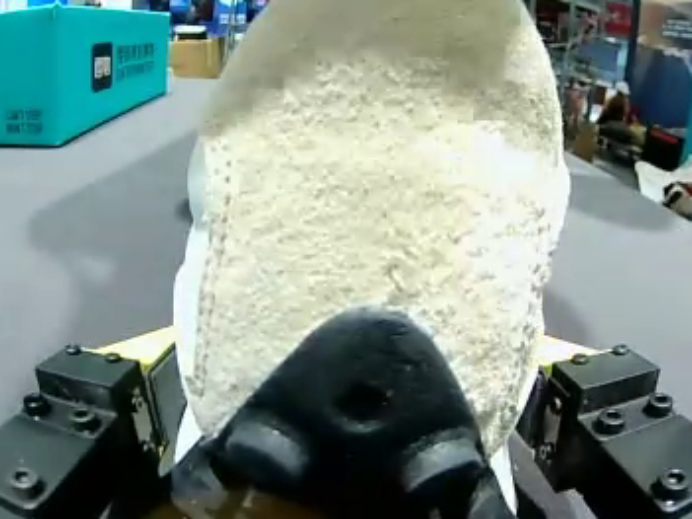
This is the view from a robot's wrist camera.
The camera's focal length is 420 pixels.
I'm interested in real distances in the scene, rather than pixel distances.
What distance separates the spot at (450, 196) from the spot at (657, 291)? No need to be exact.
22 cm.
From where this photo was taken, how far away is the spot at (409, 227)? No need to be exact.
7 cm.
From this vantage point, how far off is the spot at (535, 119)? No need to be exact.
7 cm.
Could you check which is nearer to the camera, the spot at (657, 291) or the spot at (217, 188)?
The spot at (217, 188).
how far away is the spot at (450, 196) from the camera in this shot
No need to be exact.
7 cm.
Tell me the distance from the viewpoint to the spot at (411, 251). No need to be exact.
7 cm.
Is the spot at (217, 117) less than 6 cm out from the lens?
Nope.
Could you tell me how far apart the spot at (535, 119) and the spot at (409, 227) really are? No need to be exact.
3 cm.
